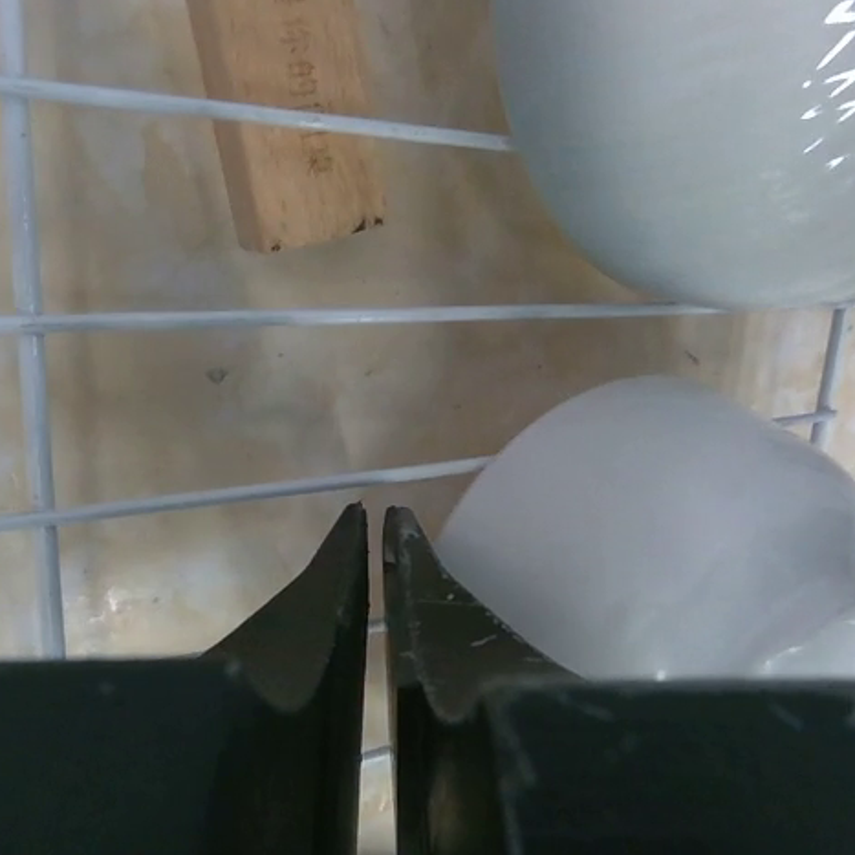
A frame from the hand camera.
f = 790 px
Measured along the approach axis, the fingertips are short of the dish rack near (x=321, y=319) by 0.038 m.
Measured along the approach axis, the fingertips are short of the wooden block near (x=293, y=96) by 0.046 m.
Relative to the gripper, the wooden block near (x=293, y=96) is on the left.
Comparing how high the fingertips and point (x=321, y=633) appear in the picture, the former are higher.
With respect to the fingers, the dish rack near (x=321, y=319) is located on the left.
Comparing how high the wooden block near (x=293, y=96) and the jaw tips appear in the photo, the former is higher.
